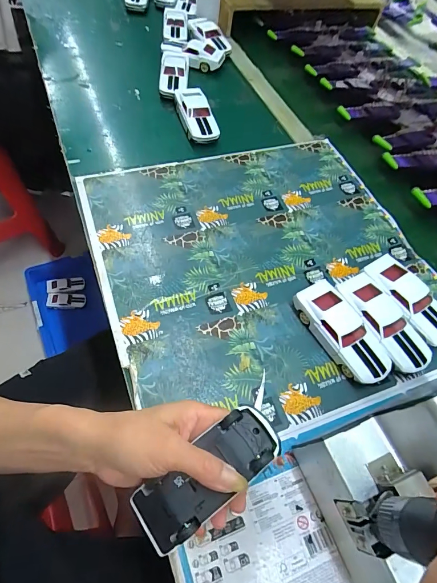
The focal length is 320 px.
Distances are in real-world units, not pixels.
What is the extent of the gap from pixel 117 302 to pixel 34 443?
0.569 ft

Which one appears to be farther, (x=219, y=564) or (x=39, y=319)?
(x=39, y=319)

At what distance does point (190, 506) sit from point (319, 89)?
2.558 feet

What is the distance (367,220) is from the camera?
0.522m

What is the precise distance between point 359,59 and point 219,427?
2.743 ft

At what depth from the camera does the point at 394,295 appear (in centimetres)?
42.1

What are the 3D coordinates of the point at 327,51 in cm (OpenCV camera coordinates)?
(23.7, -53.1, 74.4)

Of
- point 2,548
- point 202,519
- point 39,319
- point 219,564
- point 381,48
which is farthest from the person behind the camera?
point 39,319

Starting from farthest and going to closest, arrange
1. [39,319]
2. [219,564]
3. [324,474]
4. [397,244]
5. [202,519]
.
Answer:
1. [39,319]
2. [397,244]
3. [324,474]
4. [219,564]
5. [202,519]

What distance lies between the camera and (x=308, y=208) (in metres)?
0.521

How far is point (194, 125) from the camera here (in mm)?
577

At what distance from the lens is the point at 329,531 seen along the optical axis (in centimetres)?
30.3

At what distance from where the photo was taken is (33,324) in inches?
43.79

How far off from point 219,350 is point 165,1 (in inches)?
35.25

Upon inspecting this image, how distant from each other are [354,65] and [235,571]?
0.896 meters

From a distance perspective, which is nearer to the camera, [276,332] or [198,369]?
[198,369]

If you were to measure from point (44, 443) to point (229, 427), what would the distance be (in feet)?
0.517

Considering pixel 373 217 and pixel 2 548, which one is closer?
pixel 2 548

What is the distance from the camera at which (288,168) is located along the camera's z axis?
0.565 m

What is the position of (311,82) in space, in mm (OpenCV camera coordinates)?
(200, -455, 730)

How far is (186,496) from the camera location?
253 mm

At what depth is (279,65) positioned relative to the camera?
84.1 centimetres

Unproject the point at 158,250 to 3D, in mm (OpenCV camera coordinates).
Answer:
(-84, -56, 441)
